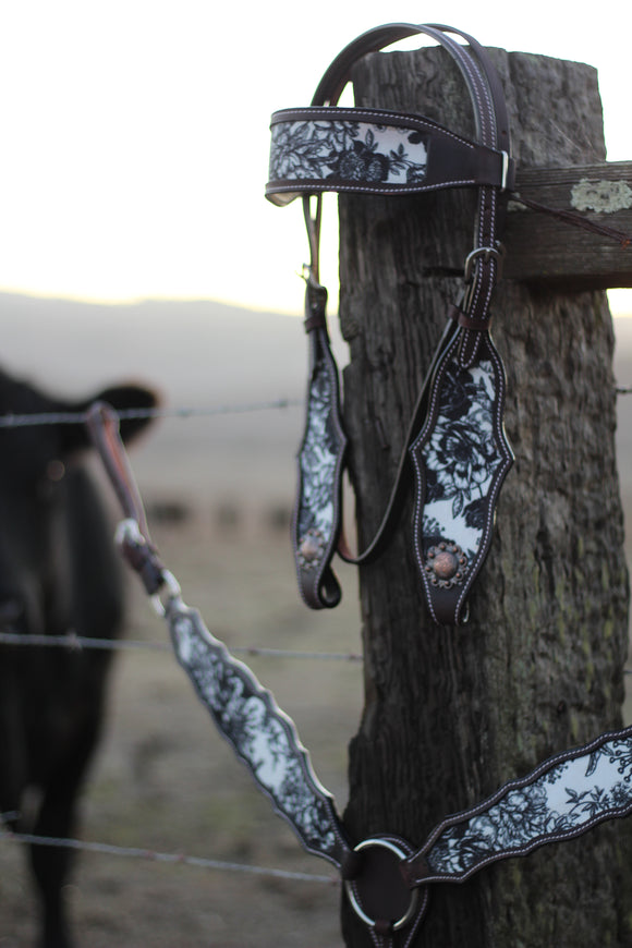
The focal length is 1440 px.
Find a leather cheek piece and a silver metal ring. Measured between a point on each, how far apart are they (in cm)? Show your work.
Leather cheek piece: at (318, 479), depth ≈ 110.1 cm
Silver metal ring: at (354, 898), depth ≈ 108.6 cm
Difference in the image plane ≈ 31.7 cm
Depth difference = 110.1 − 108.6 = 1.5 cm
Straight-line distance = √(difference in the image plane² + depth difference²) = √(31.7² + 1.5²) = 31.7 cm
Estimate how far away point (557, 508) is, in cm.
105.4
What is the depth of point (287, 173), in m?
1.050
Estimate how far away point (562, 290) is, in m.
1.054
